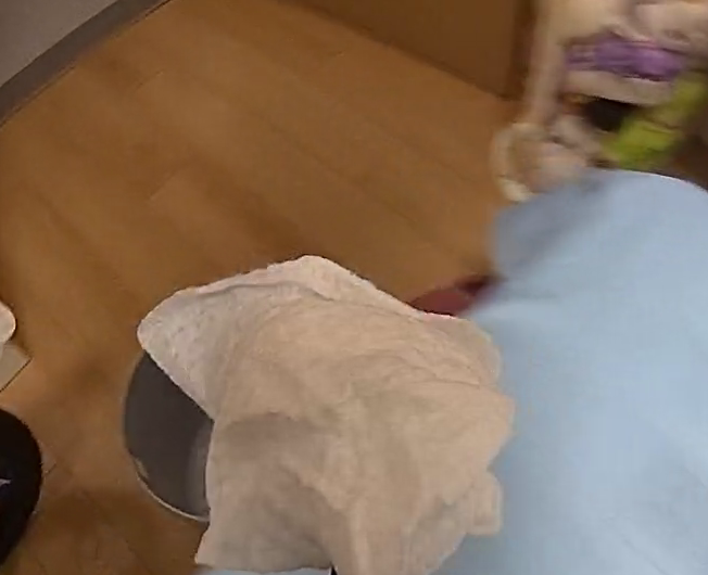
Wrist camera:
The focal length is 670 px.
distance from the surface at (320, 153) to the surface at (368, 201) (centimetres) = 13.4
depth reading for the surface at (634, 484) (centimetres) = 33.0
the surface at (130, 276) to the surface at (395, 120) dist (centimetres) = 51.8
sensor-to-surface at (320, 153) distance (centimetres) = 112.2
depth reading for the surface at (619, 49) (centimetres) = 70.2
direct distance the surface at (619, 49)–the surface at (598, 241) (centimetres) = 40.6
